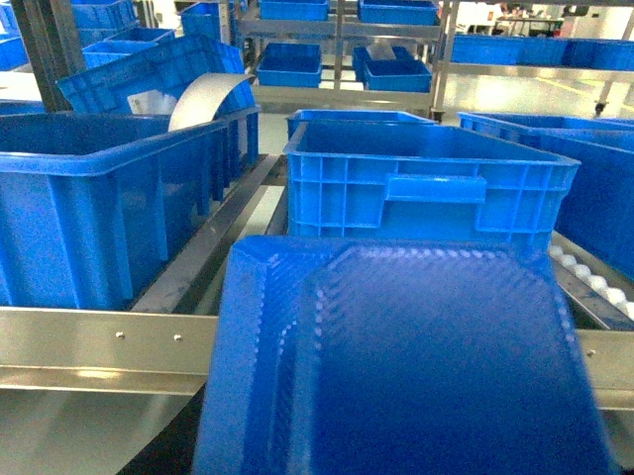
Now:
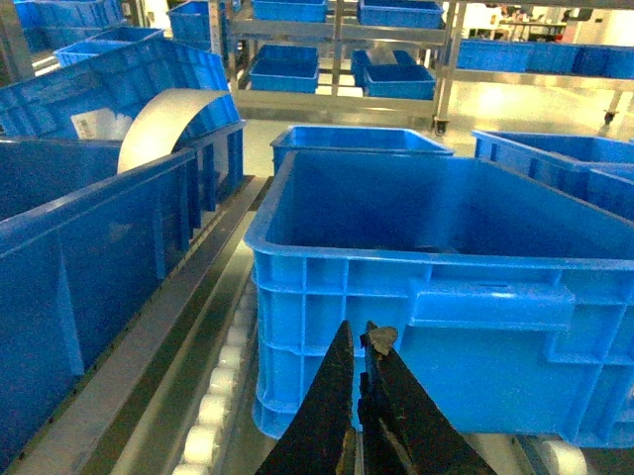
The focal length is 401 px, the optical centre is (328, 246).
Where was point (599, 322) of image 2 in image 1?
[507, 203]
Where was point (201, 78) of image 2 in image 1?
[226, 67]
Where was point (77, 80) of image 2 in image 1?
[133, 67]
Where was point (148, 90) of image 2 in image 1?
[189, 75]
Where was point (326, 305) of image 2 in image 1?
[334, 193]
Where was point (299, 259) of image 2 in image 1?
[318, 158]
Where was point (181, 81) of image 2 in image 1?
[213, 68]
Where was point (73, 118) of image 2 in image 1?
[129, 98]
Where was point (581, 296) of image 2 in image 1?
[491, 183]
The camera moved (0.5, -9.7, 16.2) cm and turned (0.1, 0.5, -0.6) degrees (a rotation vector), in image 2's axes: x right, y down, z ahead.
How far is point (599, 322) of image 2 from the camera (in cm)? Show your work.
In image 1: (507, 203)
Lens distortion: small
With the camera's turn undone = (507, 203) rotated by (-0.1, -0.5, 0.6) degrees = (503, 206)
Shift in y = 206 - 322 = -116 px
Pixels from centre = 206 - 246 = -40 px
Depth = (focal length · move down - pixels from centre · move ahead) / shift = (401 · (-9.7) - (-40) · 16.2) / (-116) = (-3889.7 - (-648)) / (-116) = -3241.7 / (-116) = 27.9 cm
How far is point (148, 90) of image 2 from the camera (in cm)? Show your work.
In image 1: (189, 75)
Lens distortion: small
With the camera's turn undone = (189, 75) rotated by (-0.1, -0.5, 0.6) degrees = (187, 74)
Shift in x = 187 - 148 = 39 px
Pixels from centre = 187 - 328 = -141 px
Depth = (focal length · move right - pixels from centre · move ahead) / shift = (401 · 0.5 - (-141) · 16.2) / 39 = (200.5 - (-2284.2)) / 39 = 2484.7 / 39 = 63.7 cm
